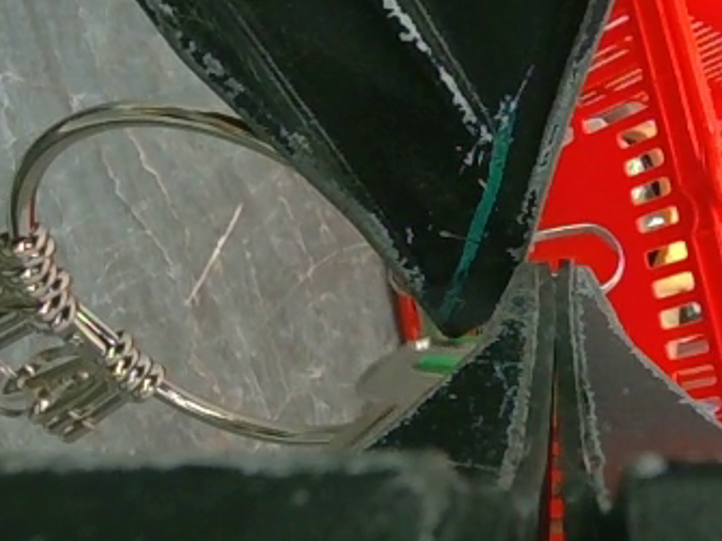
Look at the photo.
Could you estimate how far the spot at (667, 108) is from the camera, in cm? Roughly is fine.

44 cm

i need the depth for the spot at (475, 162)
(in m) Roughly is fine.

0.14 m

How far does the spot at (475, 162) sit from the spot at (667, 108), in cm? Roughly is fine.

33 cm

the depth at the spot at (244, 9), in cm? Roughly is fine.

12 cm

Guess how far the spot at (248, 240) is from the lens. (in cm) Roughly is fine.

53 cm

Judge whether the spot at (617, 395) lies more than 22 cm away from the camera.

Nope

